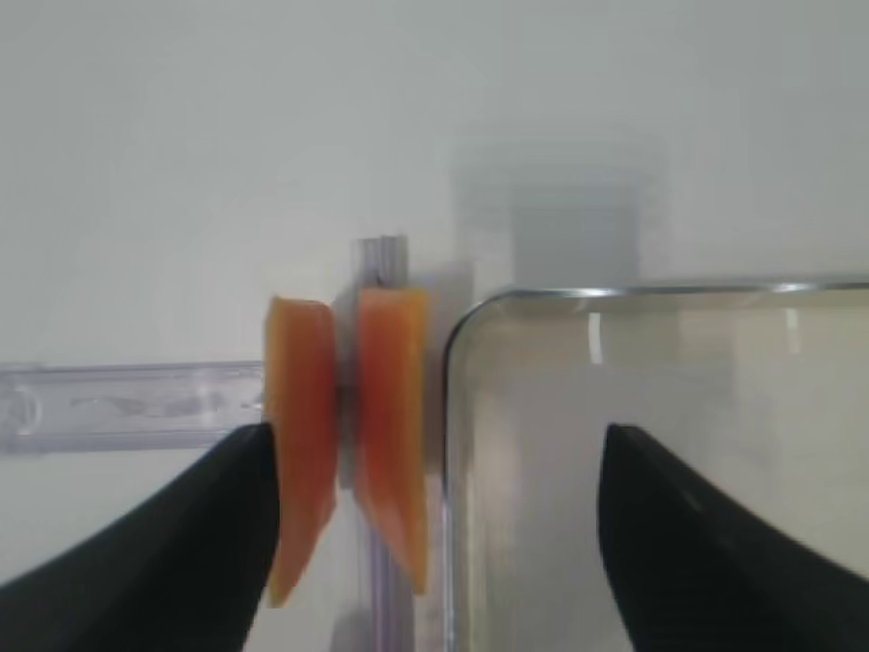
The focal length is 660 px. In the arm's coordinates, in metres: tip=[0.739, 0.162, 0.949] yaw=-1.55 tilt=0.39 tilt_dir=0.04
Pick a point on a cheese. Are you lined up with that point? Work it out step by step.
Cheese: at (391, 421)
Spot straight below the gripper: (436, 368)
Gap right in the picture ~ -0.014 m
Gap up in the picture ~ -0.009 m
Picture right, in the arm's axes = (cos(yaw), sin(yaw)) = (cos(-1.55), sin(-1.55)) = (0.021, -1.000)
Picture up, in the arm's axes = (-sin(yaw), cos(yaw)) = (1.000, 0.021)
Move = gap right * picture right + gap up * picture up = -0.014 * (0.021, -1.000) + (-0.009) * (1.000, 0.021) = (-0.009, 0.014) m
Target = tip + move = (0.739, 0.162) + (-0.009, 0.014) = (0.730, 0.176) m
Distance to move = sqrt((-0.009)**2 + 0.014**2) = 0.017 m
Lined up (within 0.02 m)? 0.017 < 0.02, so yes
